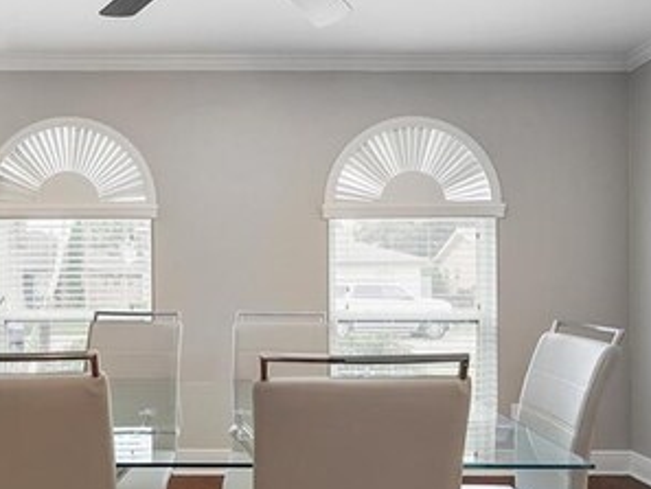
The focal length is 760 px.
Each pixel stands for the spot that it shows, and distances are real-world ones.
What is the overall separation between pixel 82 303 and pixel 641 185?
3359 millimetres

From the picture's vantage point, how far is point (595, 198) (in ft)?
15.6

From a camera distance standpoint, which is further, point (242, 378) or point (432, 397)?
point (242, 378)

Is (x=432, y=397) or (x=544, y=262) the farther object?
(x=544, y=262)

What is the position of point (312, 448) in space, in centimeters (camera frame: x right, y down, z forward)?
(-3, 41, 154)

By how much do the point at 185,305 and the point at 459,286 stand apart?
5.41 feet

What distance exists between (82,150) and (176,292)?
1.03 metres

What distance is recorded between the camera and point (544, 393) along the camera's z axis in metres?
2.57

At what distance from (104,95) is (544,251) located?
110 inches

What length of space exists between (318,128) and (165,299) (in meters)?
1.37

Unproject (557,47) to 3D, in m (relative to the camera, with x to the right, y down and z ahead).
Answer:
(1.32, -1.14, 4.52)

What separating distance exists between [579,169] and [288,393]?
366 cm

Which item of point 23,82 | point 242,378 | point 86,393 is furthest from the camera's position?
point 23,82

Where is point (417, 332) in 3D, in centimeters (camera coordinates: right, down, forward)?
(53, 52, 462)

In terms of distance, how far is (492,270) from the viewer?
4.66 metres

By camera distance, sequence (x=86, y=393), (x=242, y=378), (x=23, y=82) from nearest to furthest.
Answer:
(x=86, y=393)
(x=242, y=378)
(x=23, y=82)

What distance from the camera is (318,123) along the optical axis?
455 cm

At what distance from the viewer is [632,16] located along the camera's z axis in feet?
13.1

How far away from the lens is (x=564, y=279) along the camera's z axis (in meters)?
4.71

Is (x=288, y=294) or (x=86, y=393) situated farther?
(x=288, y=294)

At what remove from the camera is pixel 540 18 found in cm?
399

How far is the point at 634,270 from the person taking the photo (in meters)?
4.71

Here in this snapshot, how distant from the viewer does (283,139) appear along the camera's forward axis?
453cm
